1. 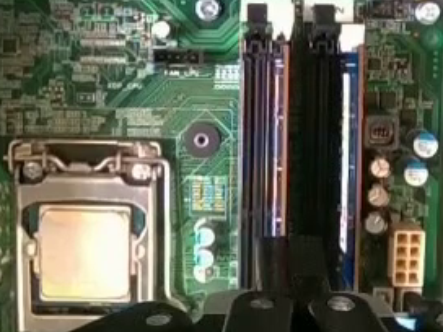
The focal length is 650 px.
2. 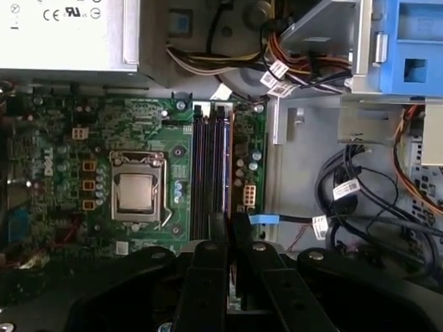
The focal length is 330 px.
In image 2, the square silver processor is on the left.
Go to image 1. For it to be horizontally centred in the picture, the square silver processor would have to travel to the right.
